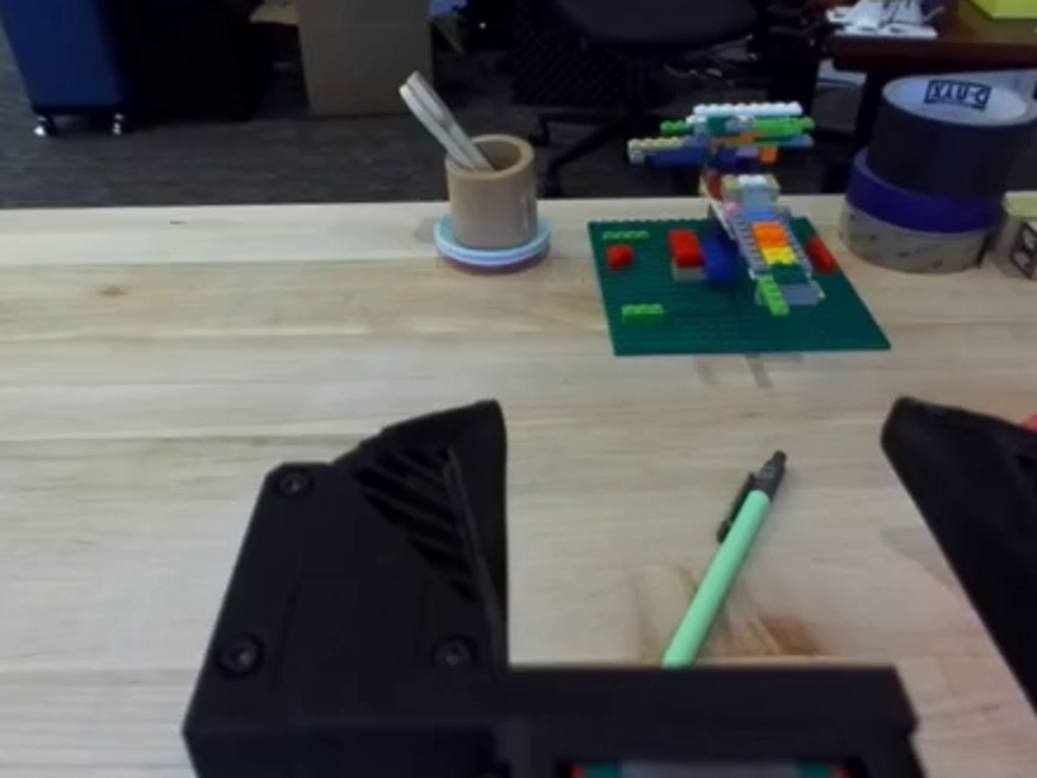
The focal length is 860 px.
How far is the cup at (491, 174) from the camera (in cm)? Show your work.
Physical size ≈ 7.8 cm
Edge pixels: (491, 135), (491, 248)
Size in the image = 248 − 135 = 113 px
Distance from the camera = focal length × physical size ÷ size in the image = 860 × 7.8 ÷ 113 = 59.4 cm
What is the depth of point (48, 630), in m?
0.349
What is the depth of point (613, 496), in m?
0.405
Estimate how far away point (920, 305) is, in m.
0.532
